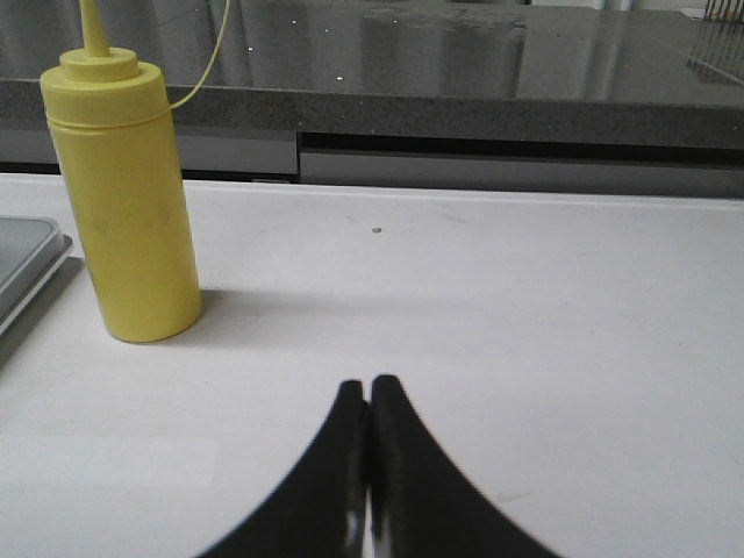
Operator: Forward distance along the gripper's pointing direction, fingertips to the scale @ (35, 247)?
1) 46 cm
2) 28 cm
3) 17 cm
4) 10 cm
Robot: 2) 28 cm
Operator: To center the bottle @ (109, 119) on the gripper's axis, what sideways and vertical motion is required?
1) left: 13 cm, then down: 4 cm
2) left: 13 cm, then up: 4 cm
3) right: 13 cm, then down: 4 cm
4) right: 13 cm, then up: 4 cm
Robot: 2) left: 13 cm, then up: 4 cm
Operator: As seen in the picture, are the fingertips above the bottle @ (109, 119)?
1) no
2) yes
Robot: 1) no
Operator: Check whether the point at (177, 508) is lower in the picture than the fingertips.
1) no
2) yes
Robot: 2) yes
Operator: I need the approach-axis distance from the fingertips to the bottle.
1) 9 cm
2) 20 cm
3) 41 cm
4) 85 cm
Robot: 2) 20 cm
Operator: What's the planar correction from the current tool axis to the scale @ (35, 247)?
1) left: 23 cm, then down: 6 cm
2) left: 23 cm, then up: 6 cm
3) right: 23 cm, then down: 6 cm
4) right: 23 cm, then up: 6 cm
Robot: 1) left: 23 cm, then down: 6 cm
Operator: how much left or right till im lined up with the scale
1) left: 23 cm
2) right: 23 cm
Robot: 1) left: 23 cm
